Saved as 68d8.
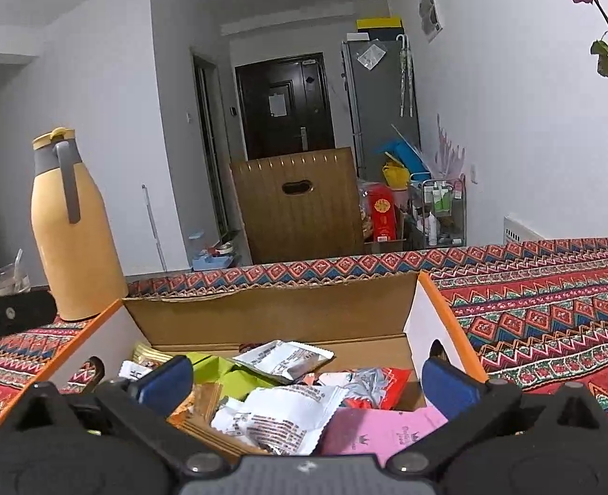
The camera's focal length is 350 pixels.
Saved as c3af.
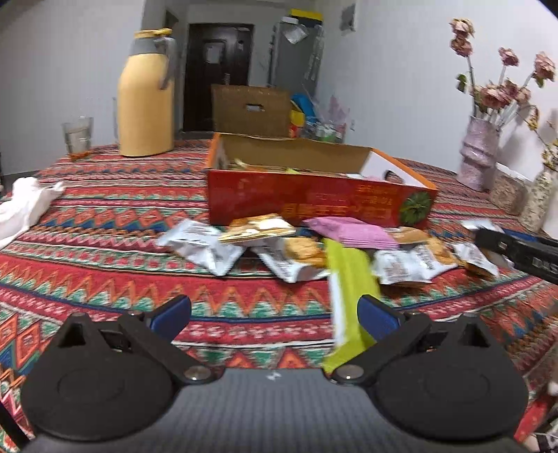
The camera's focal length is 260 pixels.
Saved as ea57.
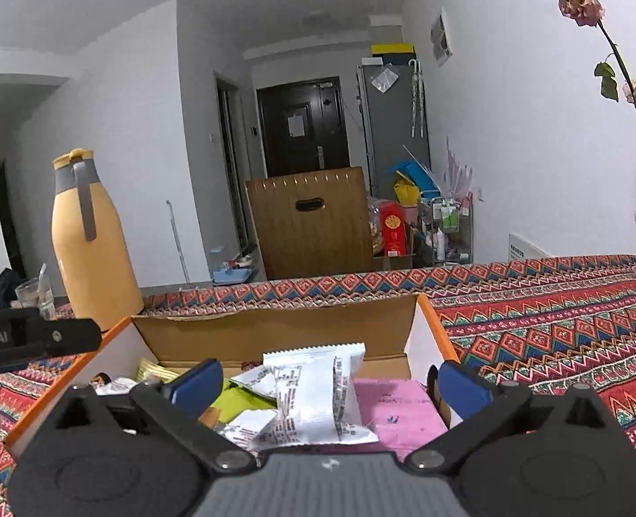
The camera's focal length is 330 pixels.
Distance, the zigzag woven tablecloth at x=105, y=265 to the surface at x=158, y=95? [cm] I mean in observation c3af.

roughly 43.7 cm

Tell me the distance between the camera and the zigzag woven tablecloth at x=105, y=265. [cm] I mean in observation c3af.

I'd estimate 22.1 cm.

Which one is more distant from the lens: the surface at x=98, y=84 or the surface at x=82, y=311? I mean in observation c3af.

I'd go with the surface at x=98, y=84.

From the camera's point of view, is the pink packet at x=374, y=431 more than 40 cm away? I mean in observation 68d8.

no

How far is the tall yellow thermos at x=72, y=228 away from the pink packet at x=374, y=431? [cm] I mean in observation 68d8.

Straight line: 50.4 cm.

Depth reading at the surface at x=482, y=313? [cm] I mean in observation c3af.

Around 21.1 cm.

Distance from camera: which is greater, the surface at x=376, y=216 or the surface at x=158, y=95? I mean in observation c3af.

That's the surface at x=158, y=95.

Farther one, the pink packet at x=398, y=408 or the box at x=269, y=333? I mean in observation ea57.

The box, it's more distant.

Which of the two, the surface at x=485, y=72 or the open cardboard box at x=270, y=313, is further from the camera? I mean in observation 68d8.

Probably the surface at x=485, y=72.

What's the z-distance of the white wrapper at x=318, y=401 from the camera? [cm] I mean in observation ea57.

Estimated at 14.6 cm.

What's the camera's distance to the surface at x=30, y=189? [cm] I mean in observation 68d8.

The camera is 265.9 cm from the surface at x=30, y=189.

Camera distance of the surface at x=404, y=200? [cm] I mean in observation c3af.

The depth is 32.5 cm.

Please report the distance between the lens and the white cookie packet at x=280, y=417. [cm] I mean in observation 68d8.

16.1 cm.

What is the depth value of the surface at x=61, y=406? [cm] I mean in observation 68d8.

The depth is 6.4 cm.

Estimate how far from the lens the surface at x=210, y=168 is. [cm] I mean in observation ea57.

It's about 294.5 cm away.

